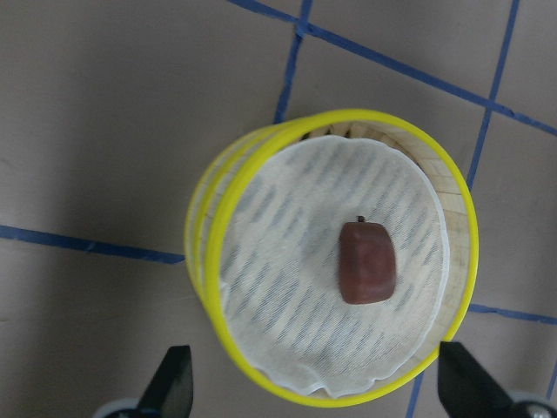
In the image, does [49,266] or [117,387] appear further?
[117,387]

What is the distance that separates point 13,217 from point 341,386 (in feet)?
0.963

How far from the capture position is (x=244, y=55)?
365 mm

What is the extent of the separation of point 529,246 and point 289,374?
38.2cm

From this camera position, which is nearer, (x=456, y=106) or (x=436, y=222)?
(x=436, y=222)

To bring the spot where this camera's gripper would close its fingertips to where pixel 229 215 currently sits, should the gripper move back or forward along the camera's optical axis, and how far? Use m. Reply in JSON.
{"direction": "forward", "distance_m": 0.089}

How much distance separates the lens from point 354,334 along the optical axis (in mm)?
338

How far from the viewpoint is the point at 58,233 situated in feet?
1.101

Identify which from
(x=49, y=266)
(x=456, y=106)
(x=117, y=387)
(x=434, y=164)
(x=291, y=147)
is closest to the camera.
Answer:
(x=291, y=147)

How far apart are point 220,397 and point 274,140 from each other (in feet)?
0.912

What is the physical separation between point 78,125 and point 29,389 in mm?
228

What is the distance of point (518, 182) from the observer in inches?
19.42

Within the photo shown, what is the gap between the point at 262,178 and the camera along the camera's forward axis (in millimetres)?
288

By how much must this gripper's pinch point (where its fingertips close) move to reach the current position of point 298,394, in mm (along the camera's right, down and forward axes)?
(1, 75, 131)

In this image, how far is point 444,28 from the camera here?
43.1 centimetres

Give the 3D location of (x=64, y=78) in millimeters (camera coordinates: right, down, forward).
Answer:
(-173, -105, 322)

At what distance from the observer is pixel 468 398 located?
0.402ft

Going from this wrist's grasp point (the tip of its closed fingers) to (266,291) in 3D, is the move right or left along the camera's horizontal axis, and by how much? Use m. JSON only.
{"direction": "left", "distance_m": 0.023}

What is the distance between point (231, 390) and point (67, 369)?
0.153 metres

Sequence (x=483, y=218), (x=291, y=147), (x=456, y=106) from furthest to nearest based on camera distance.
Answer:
(x=483, y=218) → (x=456, y=106) → (x=291, y=147)

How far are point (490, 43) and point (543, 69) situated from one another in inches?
3.45

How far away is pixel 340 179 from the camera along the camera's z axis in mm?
314

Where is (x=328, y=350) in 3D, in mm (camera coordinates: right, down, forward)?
(39, 115, 332)

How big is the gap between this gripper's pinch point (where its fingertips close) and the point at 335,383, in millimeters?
176

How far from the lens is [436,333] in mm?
333

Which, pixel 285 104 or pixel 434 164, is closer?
pixel 434 164

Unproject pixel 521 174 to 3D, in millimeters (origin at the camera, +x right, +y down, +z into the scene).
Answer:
(295, -44, 494)
